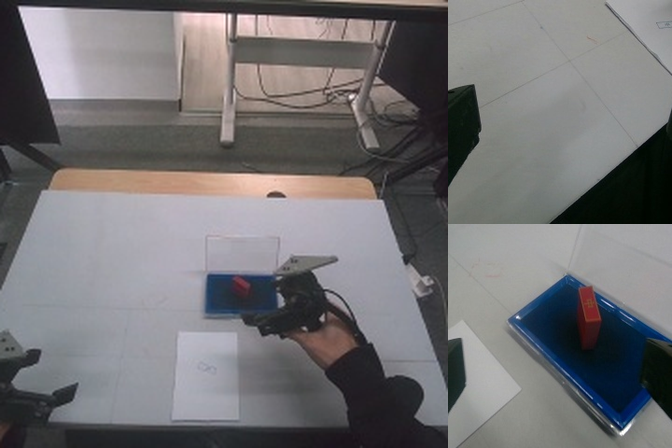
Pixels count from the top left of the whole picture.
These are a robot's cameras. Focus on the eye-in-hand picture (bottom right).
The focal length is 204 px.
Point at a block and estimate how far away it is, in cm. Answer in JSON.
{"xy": [588, 317], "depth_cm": 13.8}
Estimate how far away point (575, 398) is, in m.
0.17
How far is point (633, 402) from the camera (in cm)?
14.5
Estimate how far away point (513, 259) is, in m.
0.27
